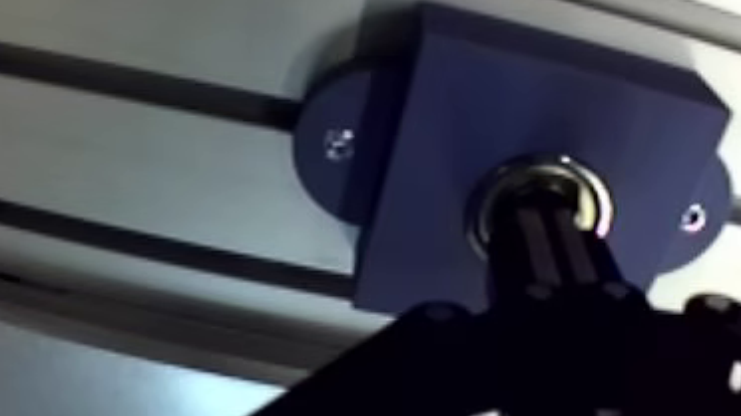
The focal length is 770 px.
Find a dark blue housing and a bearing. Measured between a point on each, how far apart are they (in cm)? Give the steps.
Dark blue housing: pixel (562, 104), depth ≈ 16.6 cm
Bearing: pixel (512, 182), depth ≈ 17.2 cm
Difference across the image ≈ 2.0 cm
Depth difference = 17.2 − 16.6 = 0.6 cm
Straight-line distance = √(difference across the image² + depth difference²) = √(2.0² + 0.6²) = 2.1 cm
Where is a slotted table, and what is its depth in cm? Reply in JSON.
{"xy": [164, 6], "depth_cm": 17.7}
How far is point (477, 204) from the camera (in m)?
0.175
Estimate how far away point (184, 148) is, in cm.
19.7
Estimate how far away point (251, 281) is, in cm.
21.9
